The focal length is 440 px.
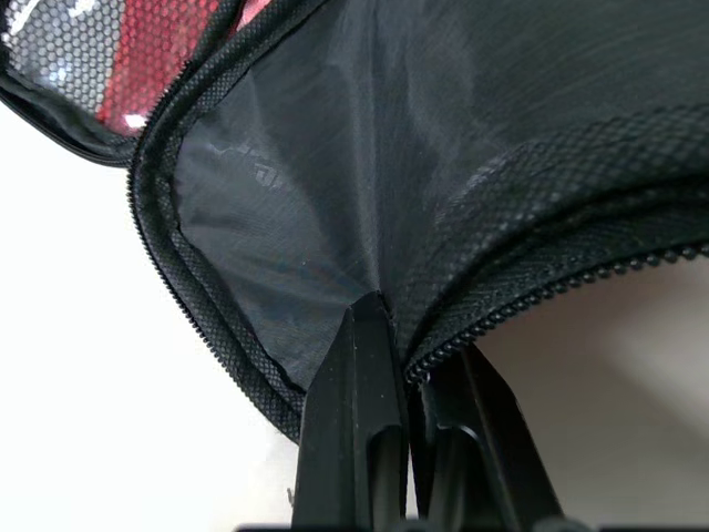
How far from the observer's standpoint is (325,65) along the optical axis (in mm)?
121

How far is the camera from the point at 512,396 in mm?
64

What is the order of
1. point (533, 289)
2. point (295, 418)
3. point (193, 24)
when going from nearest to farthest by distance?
1. point (533, 289)
2. point (295, 418)
3. point (193, 24)

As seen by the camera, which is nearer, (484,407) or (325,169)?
(484,407)

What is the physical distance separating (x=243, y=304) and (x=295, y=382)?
0.084 ft

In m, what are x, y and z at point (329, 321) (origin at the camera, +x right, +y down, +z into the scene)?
(-0.005, 0.013, 0.104)

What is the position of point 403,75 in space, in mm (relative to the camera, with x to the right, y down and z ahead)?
(13, -44, 102)

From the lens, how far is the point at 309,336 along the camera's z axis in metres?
0.105

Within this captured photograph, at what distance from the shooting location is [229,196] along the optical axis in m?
0.123

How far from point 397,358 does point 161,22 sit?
0.143m

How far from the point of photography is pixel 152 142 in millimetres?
132

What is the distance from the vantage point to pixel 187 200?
5.07 inches

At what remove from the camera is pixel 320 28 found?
0.123m

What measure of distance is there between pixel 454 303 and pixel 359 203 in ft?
0.159

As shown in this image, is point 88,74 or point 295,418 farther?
point 88,74

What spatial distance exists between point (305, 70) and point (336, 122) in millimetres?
21

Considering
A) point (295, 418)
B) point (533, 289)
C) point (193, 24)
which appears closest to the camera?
point (533, 289)

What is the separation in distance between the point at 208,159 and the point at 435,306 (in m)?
0.089

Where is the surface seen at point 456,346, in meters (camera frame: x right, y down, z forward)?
(0.016, 0.012, 0.064)

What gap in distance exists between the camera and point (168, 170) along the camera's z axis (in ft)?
0.432

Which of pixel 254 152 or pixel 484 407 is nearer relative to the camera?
pixel 484 407

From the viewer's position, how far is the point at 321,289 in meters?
0.107
